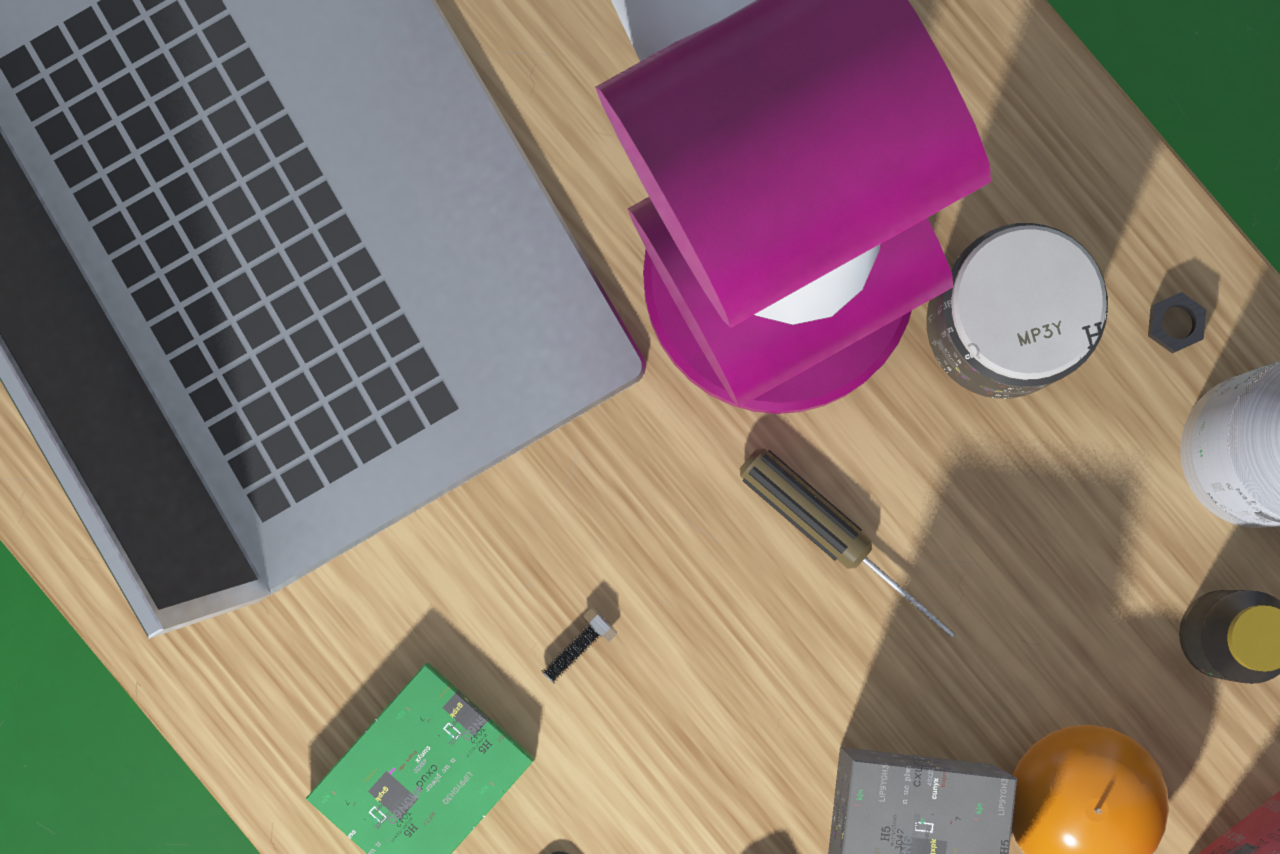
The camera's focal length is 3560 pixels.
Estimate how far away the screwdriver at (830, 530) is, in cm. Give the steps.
Physical size: about 13.2 cm
Endpoints: (748, 459), (953, 636)
Size in the image = sqrt((953 - 748)^2 + (636 - 459)^2) = 271 px
Distance from the camera = focal length * physical size / size in the image = 3560 * 13.2 / 271 = 173.4 cm
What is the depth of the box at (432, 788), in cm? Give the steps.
Physical size: about 7.0 cm
Endpoints: (366, 730), (474, 826)
Size in the image = sqrt((474 - 366)^2 + (826 - 730)^2) = 144 px
Distance from the camera = focal length * physical size / size in the image = 3560 * 7.0 / 144 = 173.1 cm
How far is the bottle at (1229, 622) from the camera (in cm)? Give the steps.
Physical size: about 4.2 cm
Endpoints: (1229, 590), (1229, 680)
Size in the image = 680 - 590 = 90 px
Distance from the camera = focal length * physical size / size in the image = 3560 * 4.2 / 90 = 166.1 cm
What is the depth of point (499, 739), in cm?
172.1
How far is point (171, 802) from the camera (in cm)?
259.6
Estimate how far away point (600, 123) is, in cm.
176.0
